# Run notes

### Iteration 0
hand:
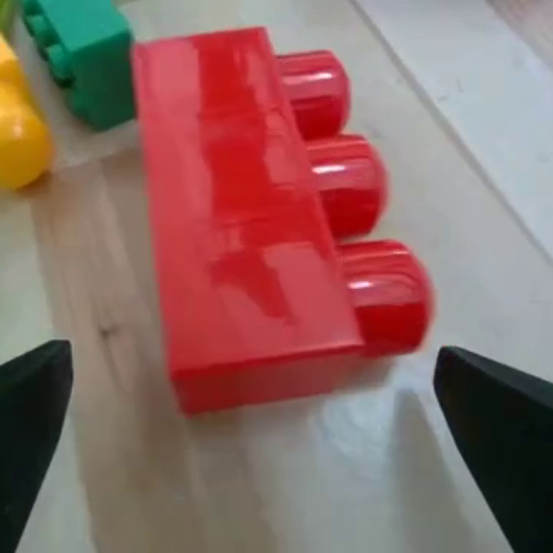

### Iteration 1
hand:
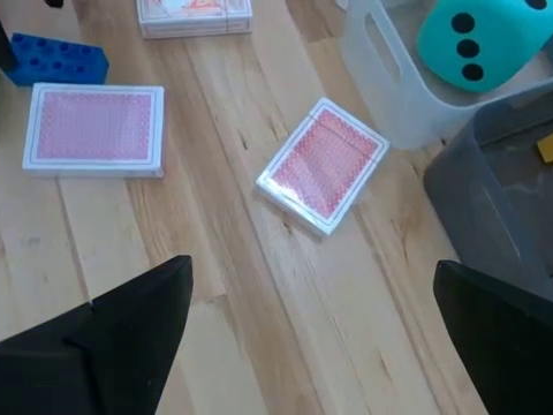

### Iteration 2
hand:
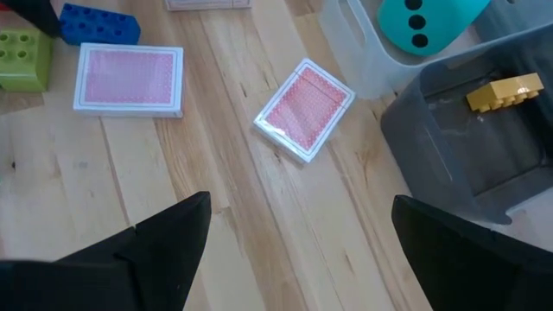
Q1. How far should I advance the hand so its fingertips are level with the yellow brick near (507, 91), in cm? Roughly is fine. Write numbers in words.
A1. twenty centimetres


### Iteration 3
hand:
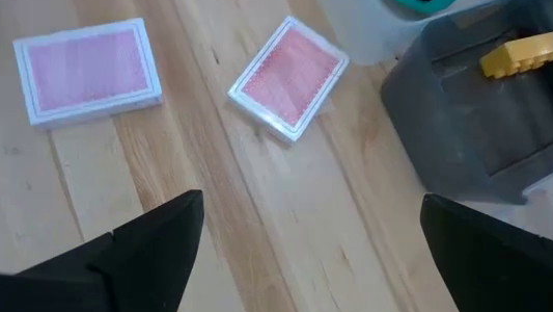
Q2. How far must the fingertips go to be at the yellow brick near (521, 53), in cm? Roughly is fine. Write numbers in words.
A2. thirty centimetres


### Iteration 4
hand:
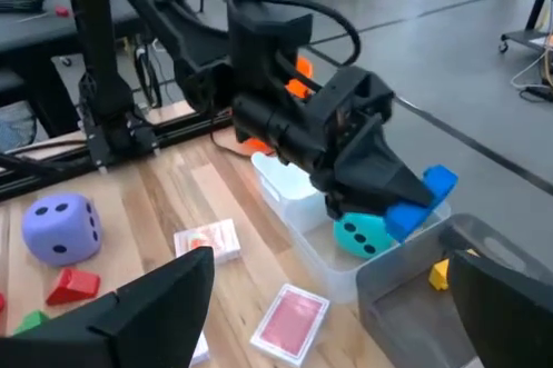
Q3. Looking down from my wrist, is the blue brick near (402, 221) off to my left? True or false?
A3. false


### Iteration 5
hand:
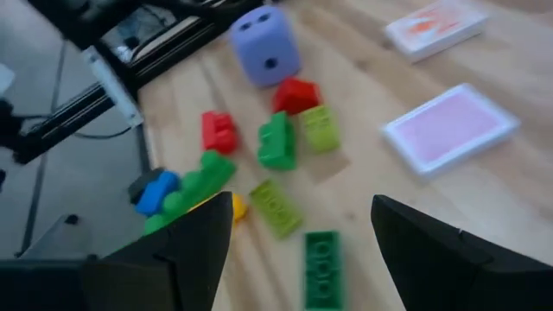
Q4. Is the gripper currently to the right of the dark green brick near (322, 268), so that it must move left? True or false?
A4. false

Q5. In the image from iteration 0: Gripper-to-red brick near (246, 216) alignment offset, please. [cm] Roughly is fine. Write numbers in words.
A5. left: zero centimetres / up: three centimetres

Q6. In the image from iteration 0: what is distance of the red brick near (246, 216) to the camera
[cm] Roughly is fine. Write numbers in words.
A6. eleven centimetres

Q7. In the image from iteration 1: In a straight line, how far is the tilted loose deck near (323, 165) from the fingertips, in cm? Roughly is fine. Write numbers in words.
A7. eighteen centimetres

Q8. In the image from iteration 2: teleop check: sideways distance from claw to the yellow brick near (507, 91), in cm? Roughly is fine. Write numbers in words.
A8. right: twenty-three centimetres

